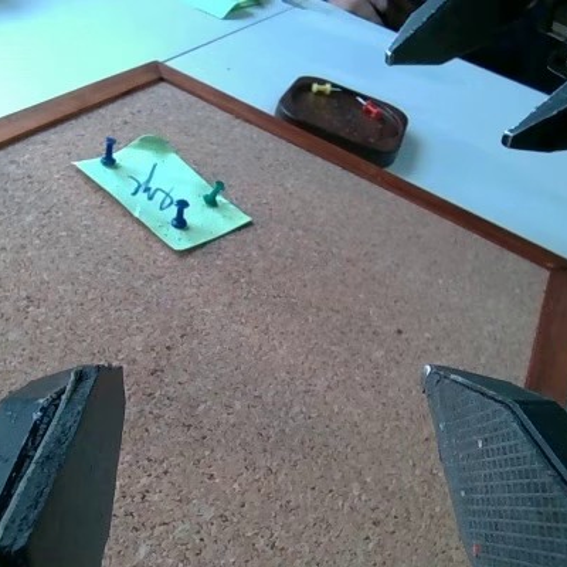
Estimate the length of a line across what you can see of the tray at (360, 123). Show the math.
Actual size ≈ 9.2 cm
Endpoints: (288, 89), (401, 143)
Apparent size = √((401 - 288)² + (143 - 89)²) = 125 px
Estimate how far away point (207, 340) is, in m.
0.214
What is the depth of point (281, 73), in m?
0.454
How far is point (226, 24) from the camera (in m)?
0.512
